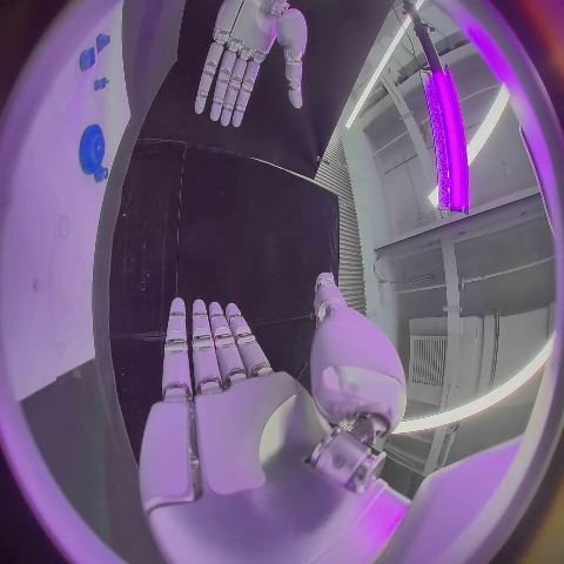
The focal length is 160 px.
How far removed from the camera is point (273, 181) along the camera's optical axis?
966 millimetres

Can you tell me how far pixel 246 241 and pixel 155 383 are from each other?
782 mm

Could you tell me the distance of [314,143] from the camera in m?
0.95

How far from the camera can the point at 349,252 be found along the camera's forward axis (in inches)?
54.74

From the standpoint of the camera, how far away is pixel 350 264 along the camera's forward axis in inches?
54.40

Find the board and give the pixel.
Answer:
[65,235]

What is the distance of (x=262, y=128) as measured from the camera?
0.79 metres

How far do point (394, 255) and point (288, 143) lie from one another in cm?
173.1

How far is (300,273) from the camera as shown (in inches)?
39.96

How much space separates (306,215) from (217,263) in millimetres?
653

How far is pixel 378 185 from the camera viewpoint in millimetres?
1977

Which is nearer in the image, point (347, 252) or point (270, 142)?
point (270, 142)

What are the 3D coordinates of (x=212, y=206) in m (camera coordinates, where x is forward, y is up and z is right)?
(0.779, 0.326, -0.345)

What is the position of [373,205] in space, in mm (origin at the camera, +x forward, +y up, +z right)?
(1777, 812, 1273)

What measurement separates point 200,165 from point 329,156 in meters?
1.26

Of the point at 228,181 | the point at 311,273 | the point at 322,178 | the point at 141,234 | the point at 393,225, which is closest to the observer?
the point at 141,234

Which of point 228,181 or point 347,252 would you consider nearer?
point 228,181

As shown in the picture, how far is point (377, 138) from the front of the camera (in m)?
2.00
